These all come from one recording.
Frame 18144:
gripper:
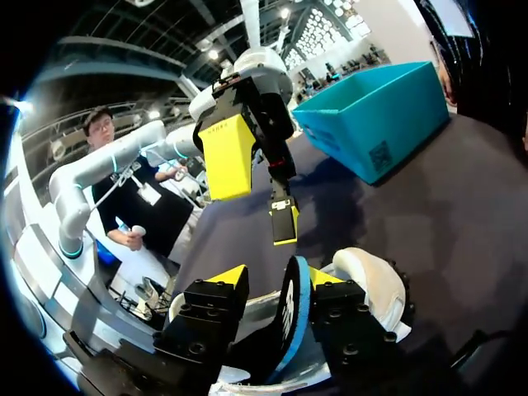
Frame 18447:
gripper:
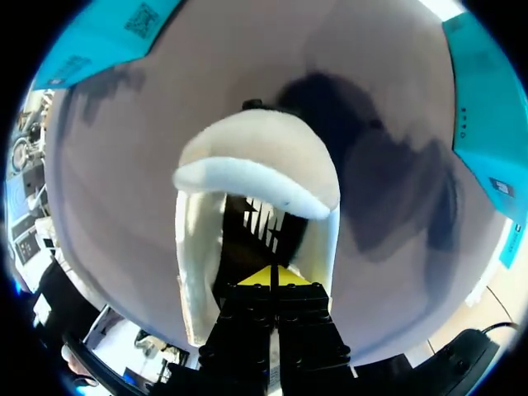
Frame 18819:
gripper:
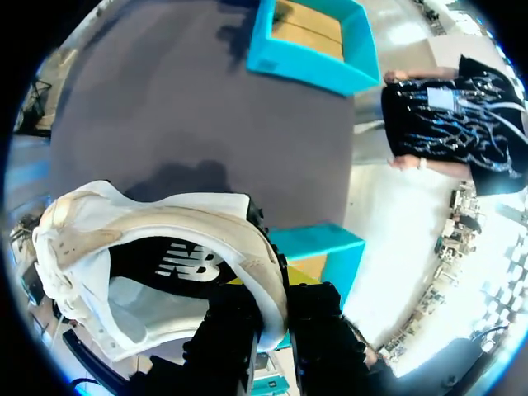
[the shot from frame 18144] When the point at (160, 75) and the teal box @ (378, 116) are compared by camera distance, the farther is the point at (160, 75).
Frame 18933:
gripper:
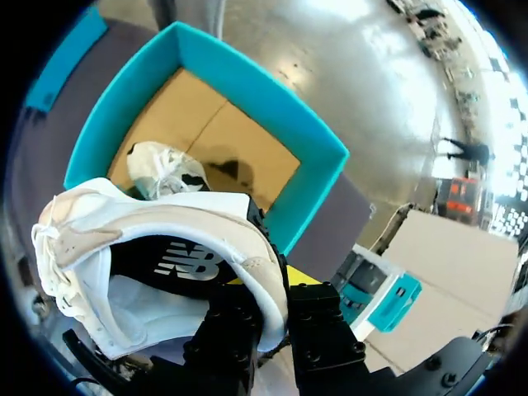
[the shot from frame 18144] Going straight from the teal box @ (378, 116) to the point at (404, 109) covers 6 cm.
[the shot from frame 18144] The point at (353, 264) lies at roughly 9 cm from the camera.
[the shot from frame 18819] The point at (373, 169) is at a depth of 161 cm.
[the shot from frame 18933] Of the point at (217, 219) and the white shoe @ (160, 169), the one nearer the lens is the point at (217, 219).
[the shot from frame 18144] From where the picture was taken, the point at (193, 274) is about 46 cm away.
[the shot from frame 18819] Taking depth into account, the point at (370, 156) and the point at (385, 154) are 8 cm apart.
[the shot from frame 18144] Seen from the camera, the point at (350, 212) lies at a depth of 27 cm.
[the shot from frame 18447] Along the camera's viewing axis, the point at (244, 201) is 12 cm out.
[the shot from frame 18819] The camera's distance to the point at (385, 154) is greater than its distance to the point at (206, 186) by 22 cm.
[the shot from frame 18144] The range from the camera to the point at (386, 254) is 18 cm.
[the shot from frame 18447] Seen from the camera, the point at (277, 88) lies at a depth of 13 cm.
